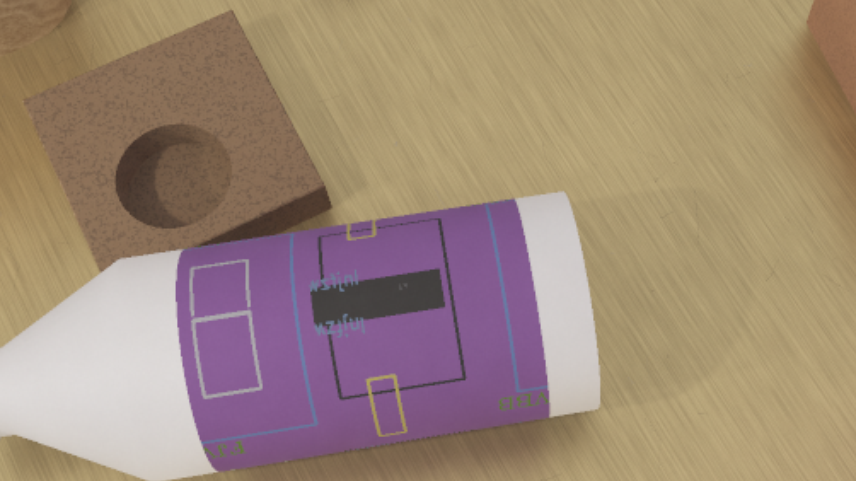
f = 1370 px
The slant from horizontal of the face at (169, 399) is 36°.
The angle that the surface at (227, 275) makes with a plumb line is 67°.
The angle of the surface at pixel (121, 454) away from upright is 20°.
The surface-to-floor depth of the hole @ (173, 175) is 1.4 cm.
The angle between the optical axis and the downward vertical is 23°.
